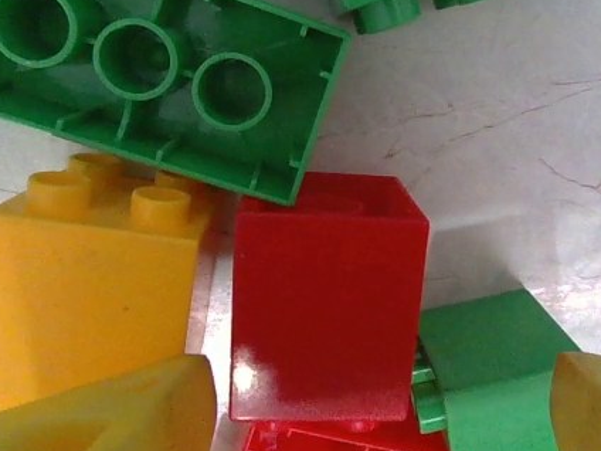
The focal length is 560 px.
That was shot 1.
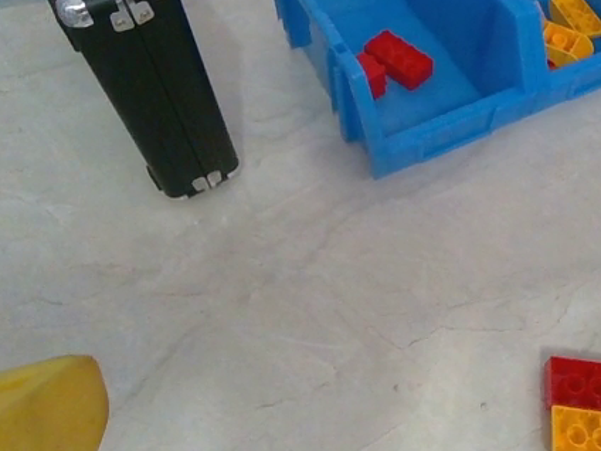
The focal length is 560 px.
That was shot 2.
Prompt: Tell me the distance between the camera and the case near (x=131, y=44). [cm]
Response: 32.4 cm

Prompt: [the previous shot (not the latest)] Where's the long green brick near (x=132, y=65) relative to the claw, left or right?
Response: left

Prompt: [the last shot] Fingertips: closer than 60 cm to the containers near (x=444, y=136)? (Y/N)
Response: Y

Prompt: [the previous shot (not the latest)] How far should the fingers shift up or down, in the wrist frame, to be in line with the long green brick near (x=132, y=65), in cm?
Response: 4.5 cm up

